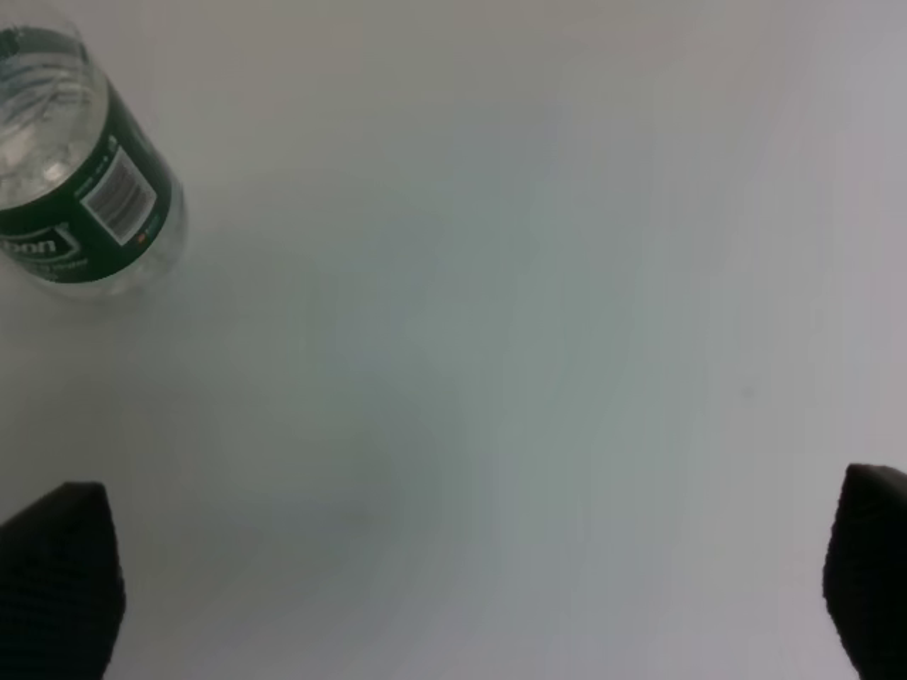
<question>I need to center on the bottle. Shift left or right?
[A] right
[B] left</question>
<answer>[B]</answer>
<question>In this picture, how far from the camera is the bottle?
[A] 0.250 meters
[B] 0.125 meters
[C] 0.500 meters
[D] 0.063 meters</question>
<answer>[A]</answer>
